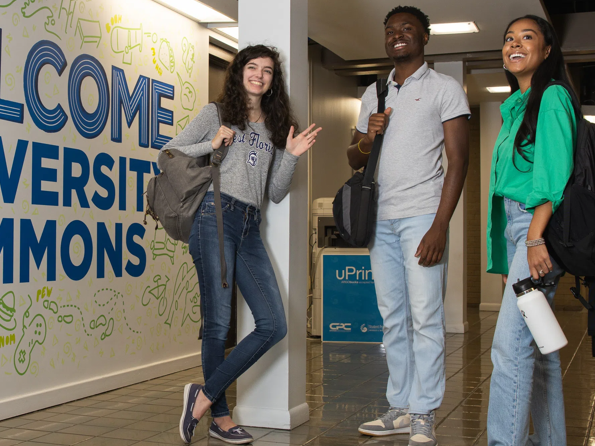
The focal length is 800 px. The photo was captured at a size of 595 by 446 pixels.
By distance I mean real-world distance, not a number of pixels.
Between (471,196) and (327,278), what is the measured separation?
187 inches

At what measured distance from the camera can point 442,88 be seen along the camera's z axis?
3.30 meters

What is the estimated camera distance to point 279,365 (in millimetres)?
3683

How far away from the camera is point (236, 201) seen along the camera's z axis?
3339 mm

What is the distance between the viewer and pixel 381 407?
4.15 metres

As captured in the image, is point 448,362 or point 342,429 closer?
point 342,429

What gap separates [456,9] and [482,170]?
13.6 feet

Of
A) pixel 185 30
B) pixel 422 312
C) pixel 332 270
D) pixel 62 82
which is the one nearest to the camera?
pixel 422 312

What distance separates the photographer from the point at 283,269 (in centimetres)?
372

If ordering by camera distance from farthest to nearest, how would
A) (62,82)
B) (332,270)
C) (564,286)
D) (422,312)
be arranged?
1. (564,286)
2. (332,270)
3. (62,82)
4. (422,312)

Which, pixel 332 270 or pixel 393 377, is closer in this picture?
pixel 393 377

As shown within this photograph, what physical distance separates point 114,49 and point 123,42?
0.12m

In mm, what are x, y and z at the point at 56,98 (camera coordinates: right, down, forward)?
(-1288, -666, 4192)

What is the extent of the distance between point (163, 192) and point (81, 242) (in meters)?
1.30

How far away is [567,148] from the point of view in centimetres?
252

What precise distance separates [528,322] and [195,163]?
1.47 meters

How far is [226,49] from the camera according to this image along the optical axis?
654 centimetres

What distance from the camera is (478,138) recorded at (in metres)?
11.6

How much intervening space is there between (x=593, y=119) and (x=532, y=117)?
28.0 feet

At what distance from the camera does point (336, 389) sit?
4677 millimetres

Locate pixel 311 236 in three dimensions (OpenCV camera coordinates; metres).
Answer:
(0.13, 0.13, 7.62)

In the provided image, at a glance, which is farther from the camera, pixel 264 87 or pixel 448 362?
pixel 448 362

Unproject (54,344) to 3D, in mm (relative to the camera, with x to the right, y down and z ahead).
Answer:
(-1280, 638, 4180)
